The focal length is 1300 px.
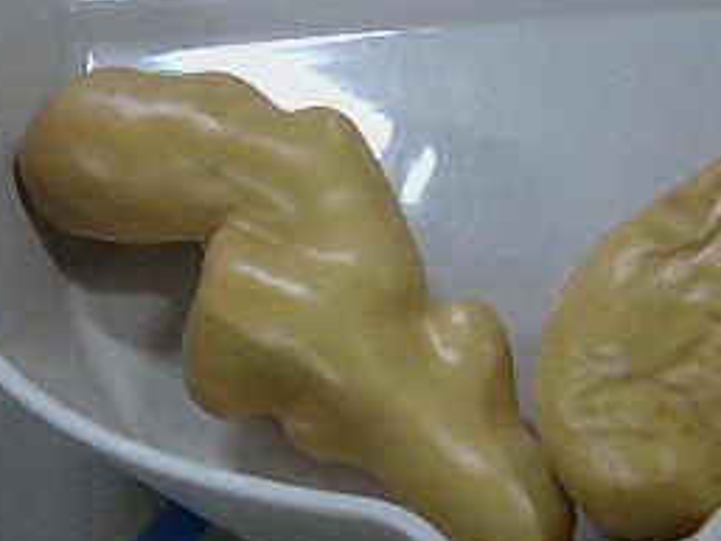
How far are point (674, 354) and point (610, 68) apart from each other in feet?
0.309

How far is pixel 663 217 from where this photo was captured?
0.669 ft

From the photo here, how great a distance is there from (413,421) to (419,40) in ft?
0.346

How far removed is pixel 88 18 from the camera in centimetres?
27.9

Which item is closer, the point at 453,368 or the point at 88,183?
the point at 453,368

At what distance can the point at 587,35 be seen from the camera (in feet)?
0.892

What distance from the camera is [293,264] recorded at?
213 millimetres

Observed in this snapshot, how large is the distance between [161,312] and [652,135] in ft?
0.335

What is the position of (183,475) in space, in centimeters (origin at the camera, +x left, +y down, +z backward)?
(2.3, 2.7, -17.7)

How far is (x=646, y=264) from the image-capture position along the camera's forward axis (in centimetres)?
19.8

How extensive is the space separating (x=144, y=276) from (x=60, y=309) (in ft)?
0.053

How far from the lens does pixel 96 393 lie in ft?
0.778

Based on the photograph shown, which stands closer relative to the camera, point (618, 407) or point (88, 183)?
point (618, 407)

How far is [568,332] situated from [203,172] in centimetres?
7.0

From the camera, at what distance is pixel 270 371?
0.209m

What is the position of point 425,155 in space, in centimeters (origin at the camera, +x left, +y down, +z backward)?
(-1.3, -2.3, -26.3)

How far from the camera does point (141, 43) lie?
0.282 metres

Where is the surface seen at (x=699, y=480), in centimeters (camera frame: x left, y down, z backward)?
(-4.9, 3.0, -18.5)

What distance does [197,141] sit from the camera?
22.8 cm

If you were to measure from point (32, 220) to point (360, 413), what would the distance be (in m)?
0.081
